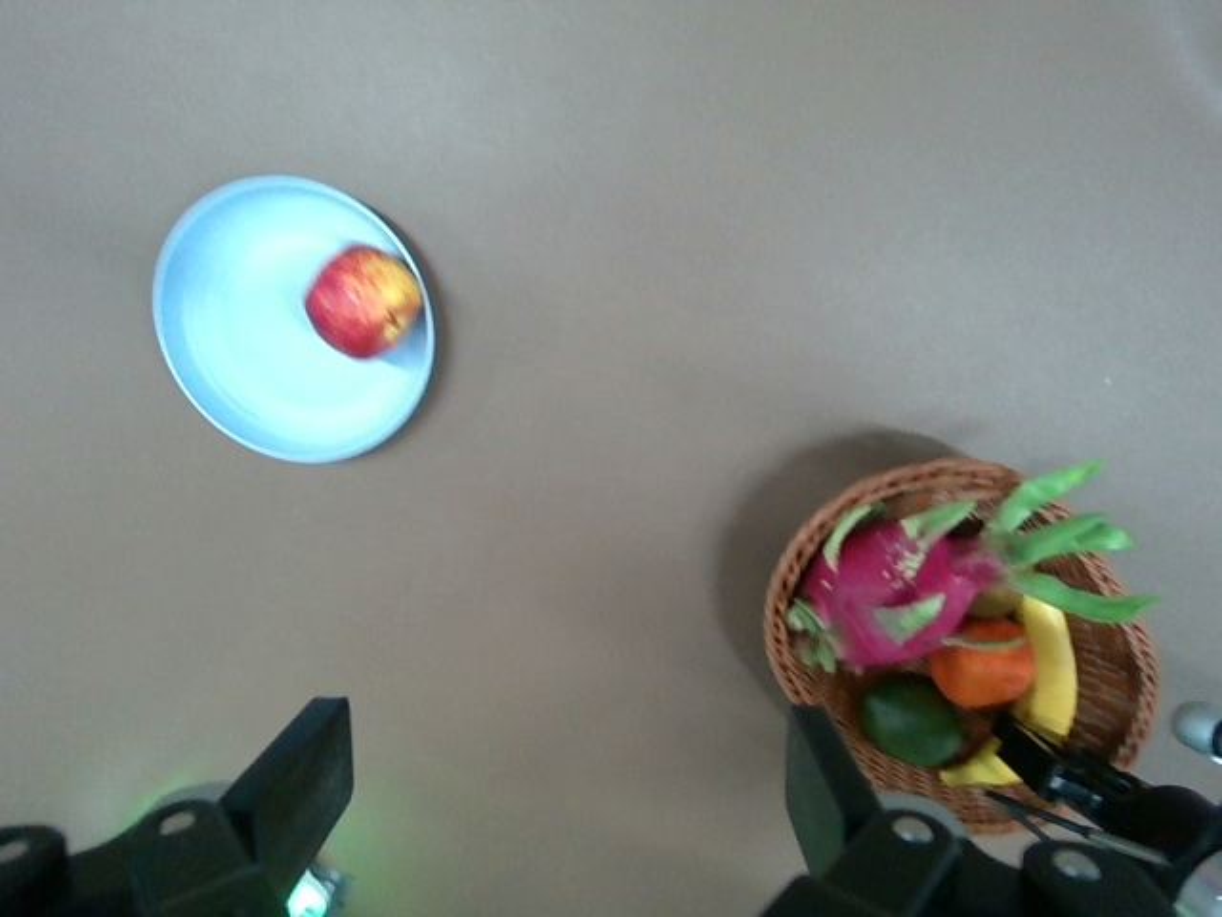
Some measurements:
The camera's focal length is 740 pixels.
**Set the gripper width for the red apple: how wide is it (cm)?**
6.5cm

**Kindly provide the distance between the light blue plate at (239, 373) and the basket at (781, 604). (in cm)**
43.2cm

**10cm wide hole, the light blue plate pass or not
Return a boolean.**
false

